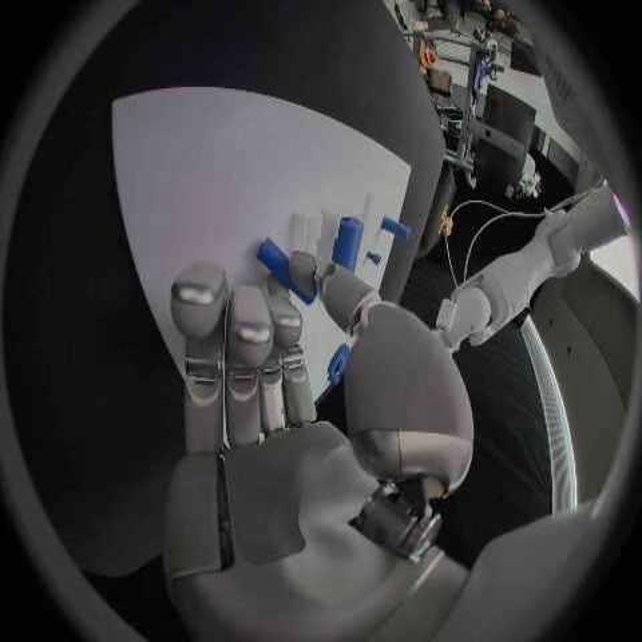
Guess how far the blue bar at pixel [277, 256] is from the lens. (Unit: metres) Tell me briefly.
Looking through the camera, the blue bar at pixel [277, 256] is about 0.124 metres away.

Pixel [405, 220] and pixel [381, 162]: which of them is farther from the lens? Tell me briefly.
In this photo, of pixel [405, 220] and pixel [381, 162], the more distant one is pixel [405, 220].

I'd like the distance from the camera to pixel [335, 332]. (Unit: metres) Tell me briefly.
The estimated depth of pixel [335, 332] from the camera is 0.300 metres.

